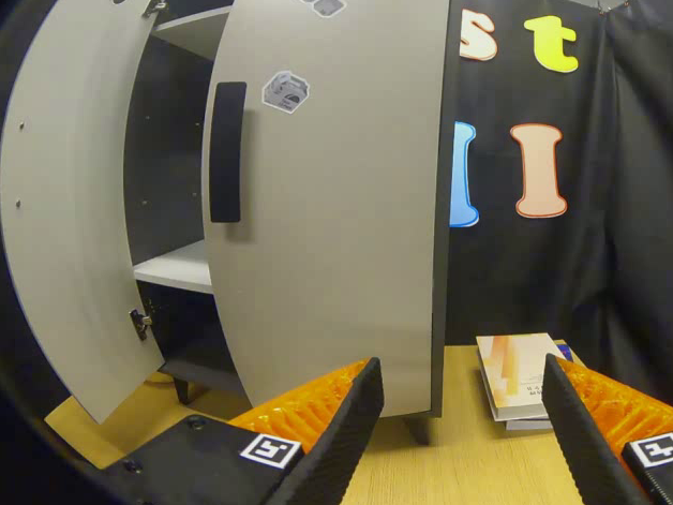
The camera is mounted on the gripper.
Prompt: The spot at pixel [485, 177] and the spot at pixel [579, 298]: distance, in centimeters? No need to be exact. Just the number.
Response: 55

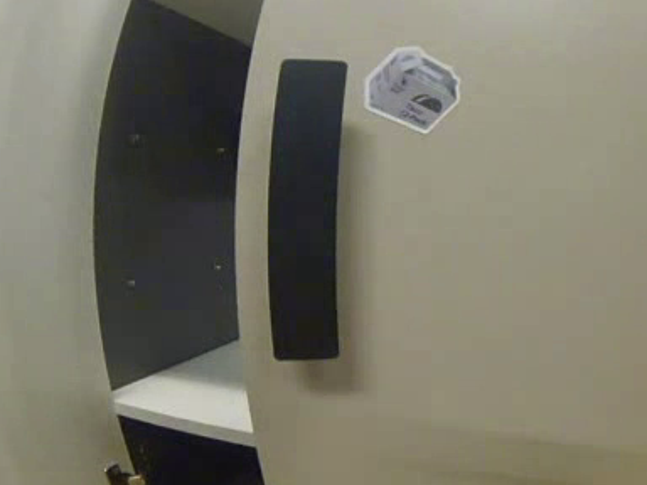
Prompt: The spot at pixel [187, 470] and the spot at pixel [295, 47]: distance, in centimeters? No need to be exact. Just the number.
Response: 58

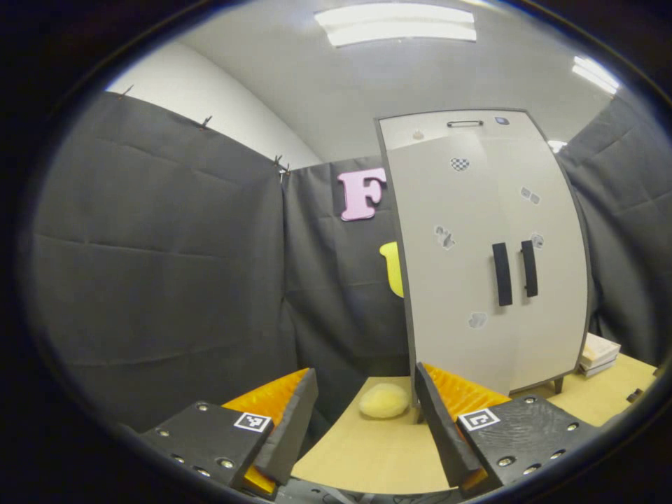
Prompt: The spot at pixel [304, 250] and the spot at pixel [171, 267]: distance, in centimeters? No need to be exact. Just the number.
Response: 74

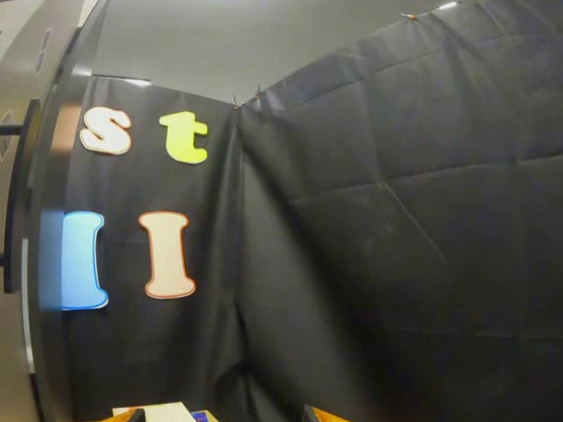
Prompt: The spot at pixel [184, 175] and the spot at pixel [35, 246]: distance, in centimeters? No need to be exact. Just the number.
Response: 85

